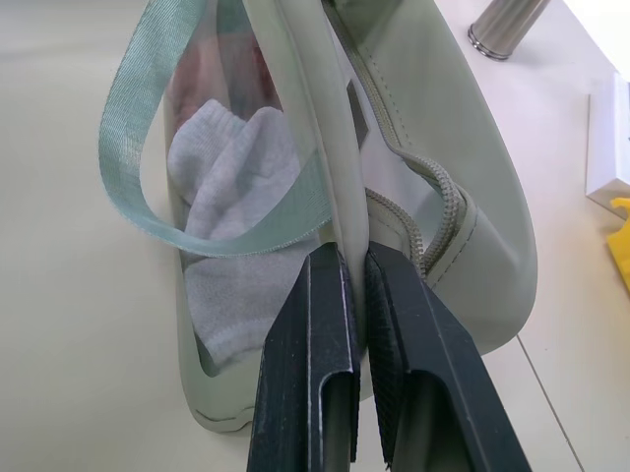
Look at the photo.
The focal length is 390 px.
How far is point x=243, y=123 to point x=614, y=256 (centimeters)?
35 cm
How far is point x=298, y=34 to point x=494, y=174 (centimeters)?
7 cm
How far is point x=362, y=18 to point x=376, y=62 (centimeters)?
2 cm
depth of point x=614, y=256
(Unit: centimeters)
35 cm
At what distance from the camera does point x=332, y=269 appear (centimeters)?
8 cm
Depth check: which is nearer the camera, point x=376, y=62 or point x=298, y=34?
Point x=298, y=34
